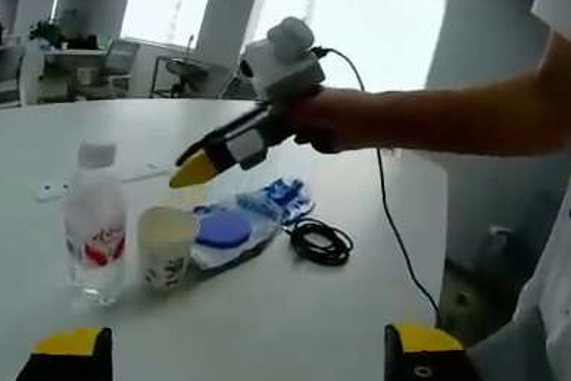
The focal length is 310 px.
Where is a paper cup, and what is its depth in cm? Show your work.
Pixel: (167, 227)
Edges: (139, 241), (189, 255)
Size in pixels = √((189 - 139)² + (255 - 241)²) = 52 px
Real size ≈ 5.5 cm
Depth = focal length × real size / size in pixels = 310 × 5.5 / 52 = 32.8 cm
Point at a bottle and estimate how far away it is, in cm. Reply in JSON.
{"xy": [94, 200], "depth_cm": 23.7}
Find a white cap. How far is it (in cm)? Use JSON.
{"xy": [94, 156], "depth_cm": 22.6}
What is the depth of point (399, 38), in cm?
204.6
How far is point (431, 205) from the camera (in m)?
0.917
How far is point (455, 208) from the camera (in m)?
2.012
